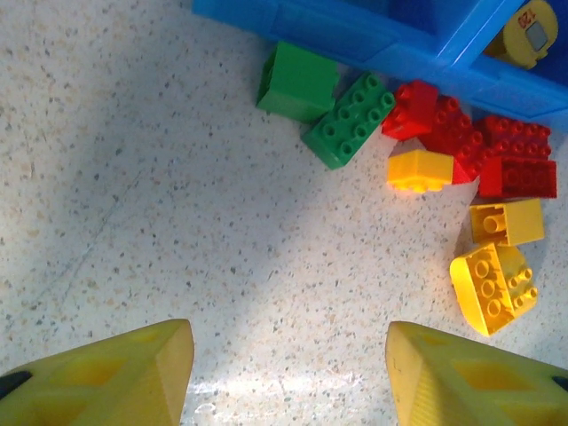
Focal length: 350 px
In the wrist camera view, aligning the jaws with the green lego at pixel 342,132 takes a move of 3.3 centimetres right and 1.7 centimetres up.
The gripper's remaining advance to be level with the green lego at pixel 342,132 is 15.6 centimetres.
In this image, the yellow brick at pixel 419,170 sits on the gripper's right.
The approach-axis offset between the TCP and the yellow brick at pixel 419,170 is 15.0 centimetres.
